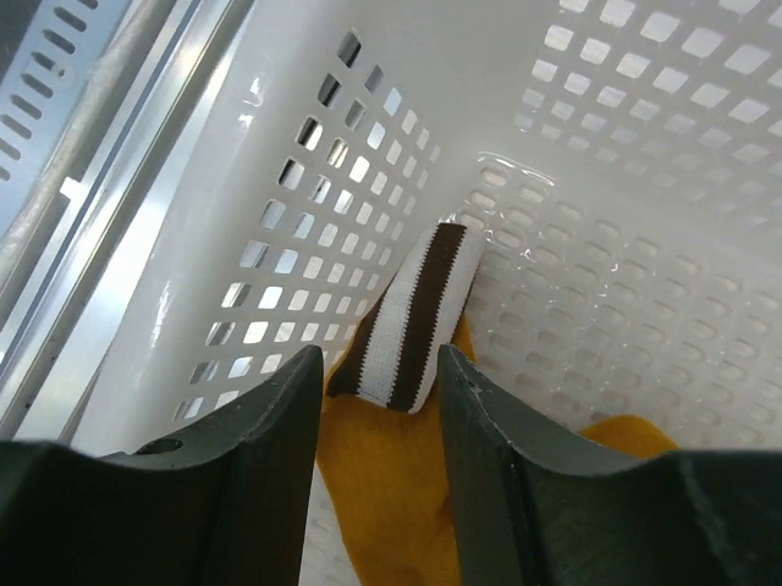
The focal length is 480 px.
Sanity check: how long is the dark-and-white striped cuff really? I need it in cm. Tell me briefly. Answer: Maybe 6.8cm.
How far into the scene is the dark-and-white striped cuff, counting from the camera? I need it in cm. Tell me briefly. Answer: 15.0cm, roughly.
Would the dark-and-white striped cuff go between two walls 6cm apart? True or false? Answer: true
